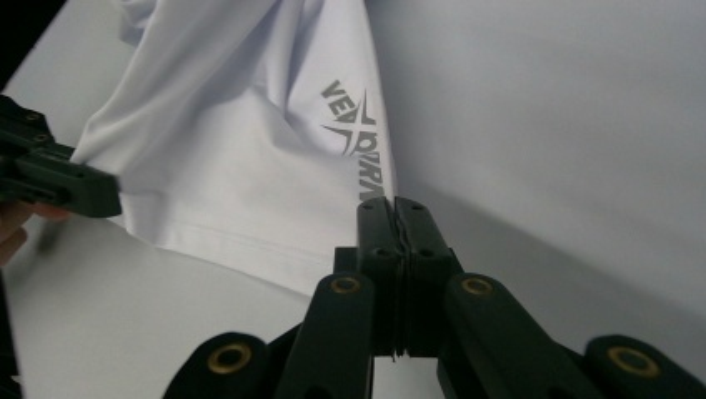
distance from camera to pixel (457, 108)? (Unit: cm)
The camera is 12.8 centimetres from pixel (457, 108).

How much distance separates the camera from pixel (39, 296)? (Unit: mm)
Roughly 234 millimetres.

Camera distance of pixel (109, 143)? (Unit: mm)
174 millimetres.

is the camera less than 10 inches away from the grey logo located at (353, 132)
Yes

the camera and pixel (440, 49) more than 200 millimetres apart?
No

